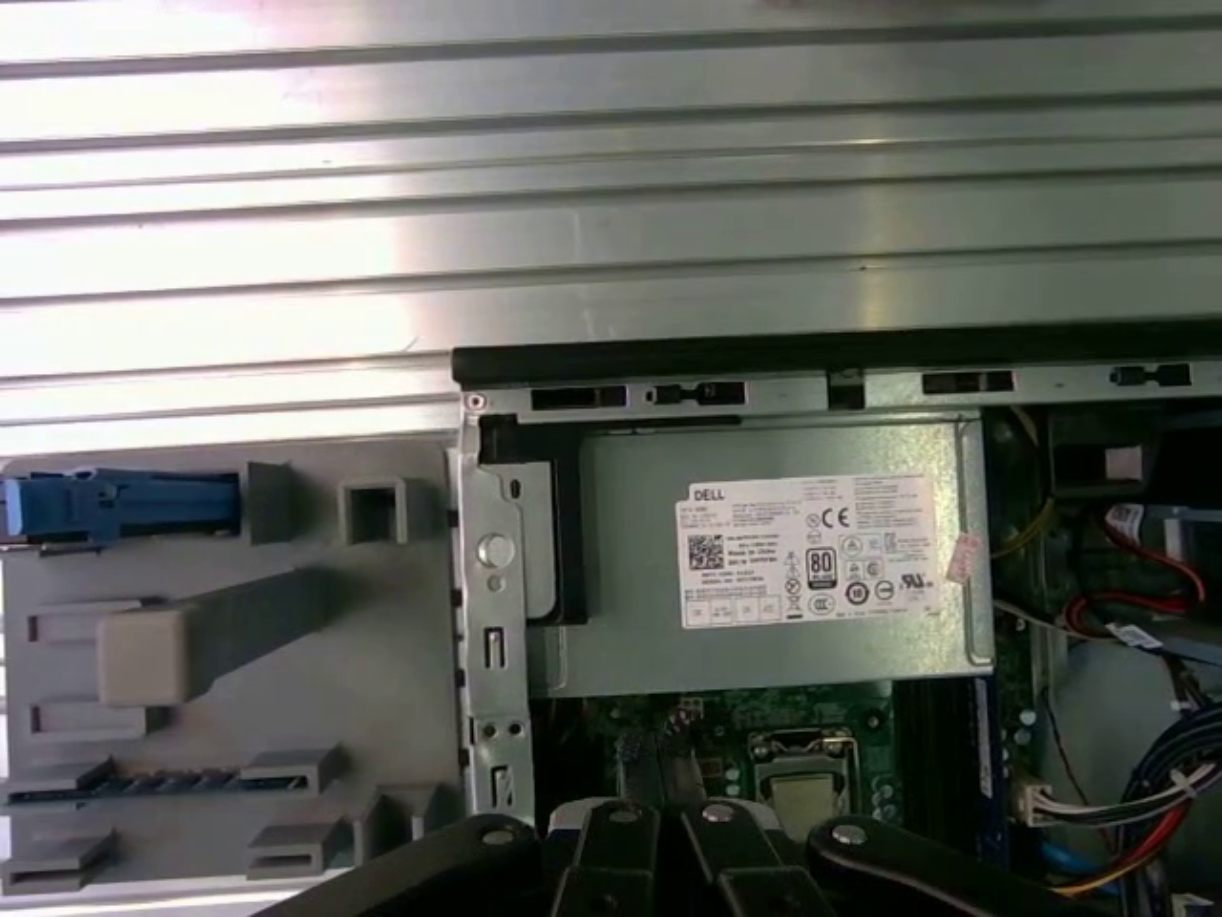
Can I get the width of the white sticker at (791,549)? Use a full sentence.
From the image, the width of the white sticker at (791,549) is estimated at 4.2 cm.
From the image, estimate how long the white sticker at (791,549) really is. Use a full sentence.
The span of the white sticker at (791,549) along its longest direction is 7.6 cm.
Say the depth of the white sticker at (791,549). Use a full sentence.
From where the picture was taken, the white sticker at (791,549) is about 22.2 cm away.
